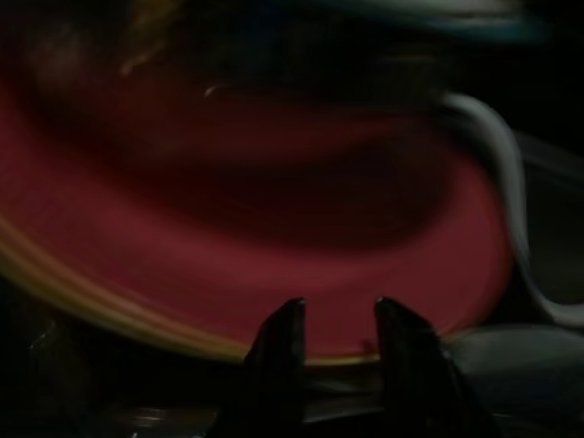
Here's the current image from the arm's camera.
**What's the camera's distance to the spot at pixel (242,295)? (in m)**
0.152

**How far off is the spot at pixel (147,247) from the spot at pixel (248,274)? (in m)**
0.031

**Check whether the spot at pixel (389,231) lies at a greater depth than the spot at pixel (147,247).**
Yes

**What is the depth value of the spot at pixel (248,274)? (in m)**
0.161

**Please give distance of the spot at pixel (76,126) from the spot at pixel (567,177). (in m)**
0.393

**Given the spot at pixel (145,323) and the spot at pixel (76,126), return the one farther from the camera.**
spot at pixel (76,126)

